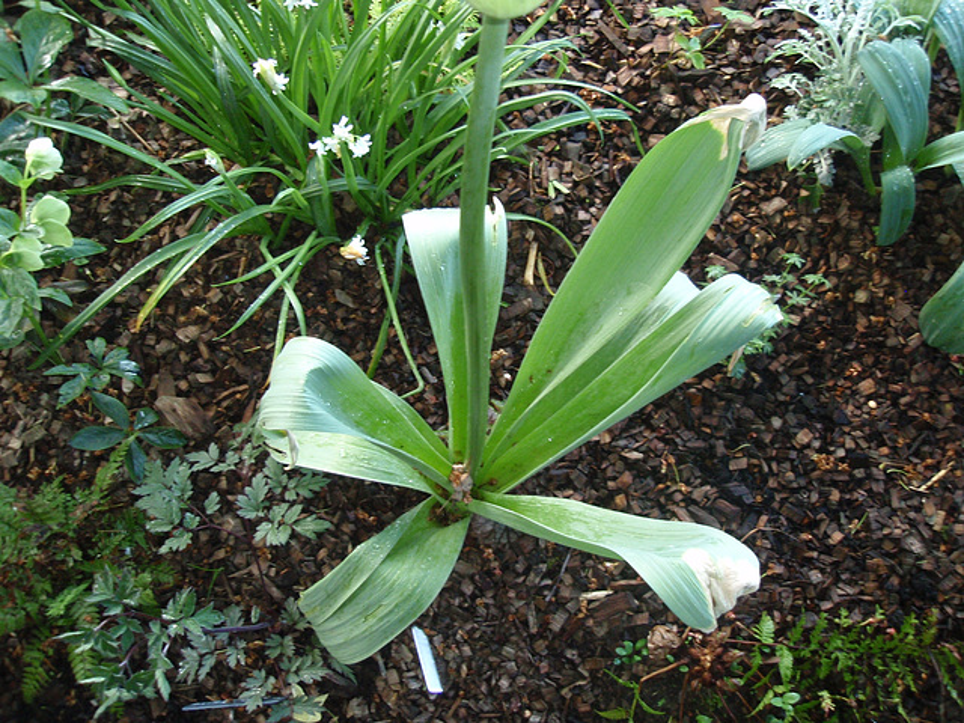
Distance (the thick green stem near column 478, row 228, the small green seedling near column 127, row 434)	531 mm
farther from lens, the thick green stem or the small green seedling near column 127, row 434	the small green seedling
the blue-green leaf near column 646, row 547 or the small white stick farther away	the small white stick
pixel column 726, row 582 depth	849 mm
closer to viewer the broad green leaf near column 630, row 258 vs pixel column 270, row 47	the broad green leaf near column 630, row 258
